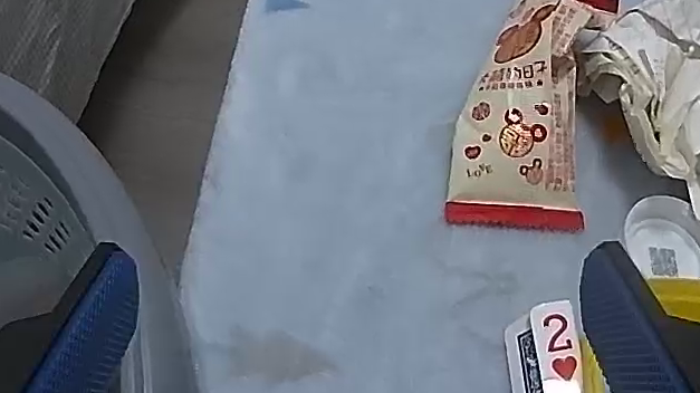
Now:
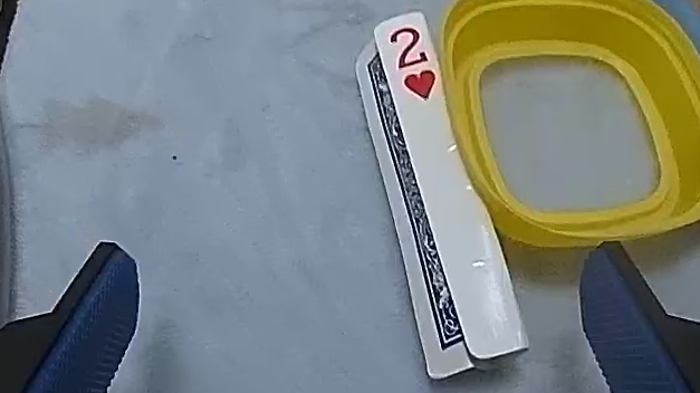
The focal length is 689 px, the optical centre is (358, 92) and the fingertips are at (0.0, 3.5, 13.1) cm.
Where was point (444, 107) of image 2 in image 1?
[581, 391]
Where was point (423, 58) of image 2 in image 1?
[569, 345]
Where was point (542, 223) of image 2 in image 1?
out of view
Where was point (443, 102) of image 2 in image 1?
[581, 386]
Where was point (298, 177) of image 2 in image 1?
out of view
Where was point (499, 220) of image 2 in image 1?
out of view
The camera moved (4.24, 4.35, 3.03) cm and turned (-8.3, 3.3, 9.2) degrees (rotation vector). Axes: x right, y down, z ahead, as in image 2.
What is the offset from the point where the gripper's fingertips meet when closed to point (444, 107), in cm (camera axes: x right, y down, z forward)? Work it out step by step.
Same point in image 1: (581, 391)
Lens distortion: too large to triangulate
Estimated depth: about 15.2 cm
Right of the camera = (x - centre x) * depth / focal length = (444 - 358) * 15.2 / 689 = 1.9 cm
Down from the camera = (y - centre y) * depth / focal length = (107 - 92) * 15.2 / 689 = 0.3 cm
Offset = (right, down, depth) - fingertips = (1.9, 0.3, 15.2) - (0.0, 3.5, 13.1) = (1.9, -3.2, 2.1) cm
If I closed now, would that point be between the fingertips? no
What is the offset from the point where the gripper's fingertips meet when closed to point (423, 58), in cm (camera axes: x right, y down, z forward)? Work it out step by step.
Same point in image 1: (569, 345)
Lens distortion: too large to triangulate
Estimated depth: about 16.0 cm
Right of the camera = (x - centre x) * depth / focal length = (423 - 358) * 16.0 / 689 = 1.5 cm
Down from the camera = (y - centre y) * depth / focal length = (58 - 92) * 16.0 / 689 = -0.8 cm
Offset = (right, down, depth) - fingertips = (1.5, -0.8, 16.0) - (0.0, 3.5, 13.1) = (1.5, -4.3, 2.9) cm
If I closed now, would that point be between the fingertips? no
